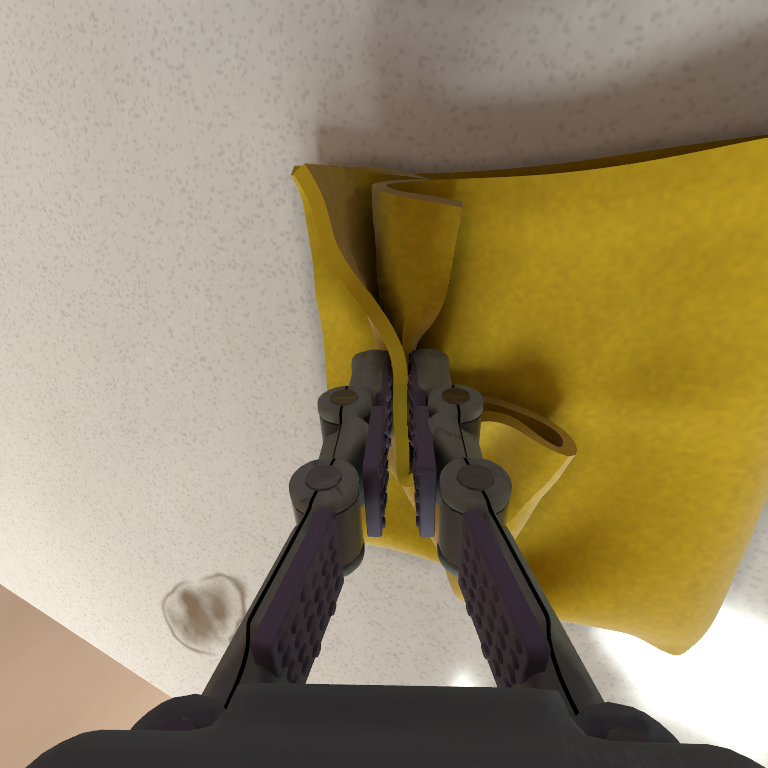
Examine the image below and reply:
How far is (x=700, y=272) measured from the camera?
4.57 inches

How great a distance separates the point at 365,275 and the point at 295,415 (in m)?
0.090

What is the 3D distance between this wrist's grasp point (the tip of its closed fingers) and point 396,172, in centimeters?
7.8

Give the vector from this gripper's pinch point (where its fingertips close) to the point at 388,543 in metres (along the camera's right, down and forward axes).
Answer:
(-0.003, 0.064, 0.059)

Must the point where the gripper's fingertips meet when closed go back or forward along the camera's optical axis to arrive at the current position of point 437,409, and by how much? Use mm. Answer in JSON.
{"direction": "back", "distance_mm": 23}

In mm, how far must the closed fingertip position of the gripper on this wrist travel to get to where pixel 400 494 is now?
69

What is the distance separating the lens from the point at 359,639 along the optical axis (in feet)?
0.824

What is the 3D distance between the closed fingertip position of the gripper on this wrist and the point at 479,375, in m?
0.032

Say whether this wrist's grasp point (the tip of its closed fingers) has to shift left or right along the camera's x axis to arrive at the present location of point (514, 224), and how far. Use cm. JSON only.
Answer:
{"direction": "right", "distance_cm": 3.3}

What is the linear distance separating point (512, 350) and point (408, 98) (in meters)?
0.092

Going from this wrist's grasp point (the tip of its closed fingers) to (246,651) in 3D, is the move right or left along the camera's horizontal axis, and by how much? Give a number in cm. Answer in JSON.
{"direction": "left", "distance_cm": 2.6}

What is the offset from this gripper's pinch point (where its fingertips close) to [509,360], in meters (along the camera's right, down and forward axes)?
(0.036, -0.015, 0.007)

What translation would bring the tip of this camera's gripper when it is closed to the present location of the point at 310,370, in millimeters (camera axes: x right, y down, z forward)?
(-39, -13, 64)

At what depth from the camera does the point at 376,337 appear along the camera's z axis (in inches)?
6.14

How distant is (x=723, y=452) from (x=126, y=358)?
0.270 m

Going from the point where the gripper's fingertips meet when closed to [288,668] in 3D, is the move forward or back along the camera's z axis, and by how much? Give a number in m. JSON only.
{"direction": "back", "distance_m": 0.068}

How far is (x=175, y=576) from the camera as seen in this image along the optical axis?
11.83 inches

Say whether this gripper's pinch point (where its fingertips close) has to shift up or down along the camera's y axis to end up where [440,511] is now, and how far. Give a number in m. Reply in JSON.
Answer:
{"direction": "down", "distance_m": 0.021}

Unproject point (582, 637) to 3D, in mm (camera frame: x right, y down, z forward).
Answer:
(87, 111, 195)

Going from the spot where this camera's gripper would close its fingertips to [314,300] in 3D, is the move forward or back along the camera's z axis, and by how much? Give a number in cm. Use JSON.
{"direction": "forward", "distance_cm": 5.1}
